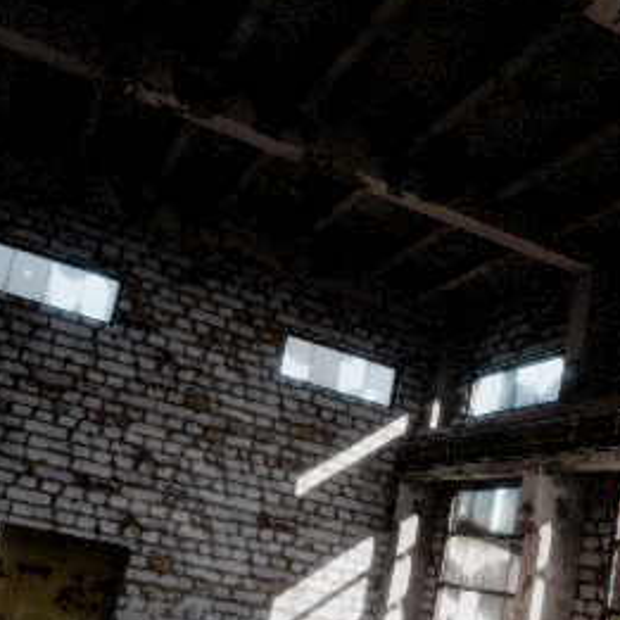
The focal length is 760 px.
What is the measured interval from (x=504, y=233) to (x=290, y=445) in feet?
19.5

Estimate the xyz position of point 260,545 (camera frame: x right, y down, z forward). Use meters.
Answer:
(-1.03, 4.83, 14.87)

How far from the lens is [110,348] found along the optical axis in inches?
576

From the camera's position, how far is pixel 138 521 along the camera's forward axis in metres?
14.0

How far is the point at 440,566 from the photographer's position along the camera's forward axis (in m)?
15.5

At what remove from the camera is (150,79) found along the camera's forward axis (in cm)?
1115

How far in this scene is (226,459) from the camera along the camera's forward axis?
1504cm

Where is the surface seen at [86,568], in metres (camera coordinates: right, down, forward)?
(-4.38, 5.09, 13.97)

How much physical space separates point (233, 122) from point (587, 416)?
271 inches

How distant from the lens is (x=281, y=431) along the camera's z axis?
51.4 ft

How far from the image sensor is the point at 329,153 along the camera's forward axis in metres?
12.1

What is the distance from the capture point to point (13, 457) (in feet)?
43.8

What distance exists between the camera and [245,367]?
15.7 m

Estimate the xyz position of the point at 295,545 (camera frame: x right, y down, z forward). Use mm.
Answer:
(-310, 4923, 15182)

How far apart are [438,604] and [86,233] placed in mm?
10332

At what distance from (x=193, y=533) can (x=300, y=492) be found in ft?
8.04
